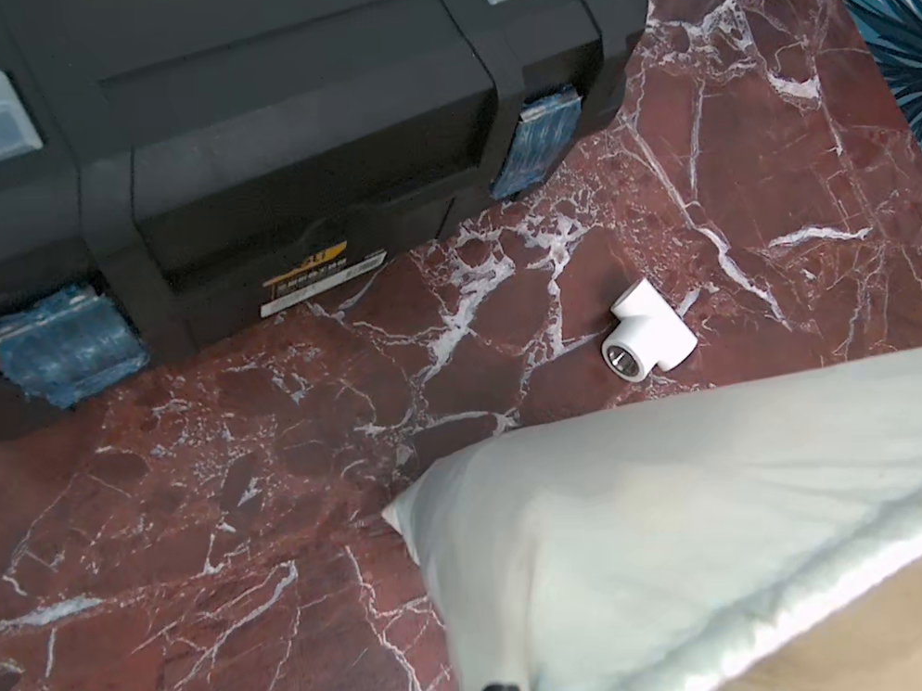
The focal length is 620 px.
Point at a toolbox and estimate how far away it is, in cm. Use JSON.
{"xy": [70, 76], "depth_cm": 22.5}
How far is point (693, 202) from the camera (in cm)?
54.5
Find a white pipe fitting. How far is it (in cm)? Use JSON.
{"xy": [651, 339], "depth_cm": 45.1}
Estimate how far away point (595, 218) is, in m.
0.506
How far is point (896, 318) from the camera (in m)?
0.588
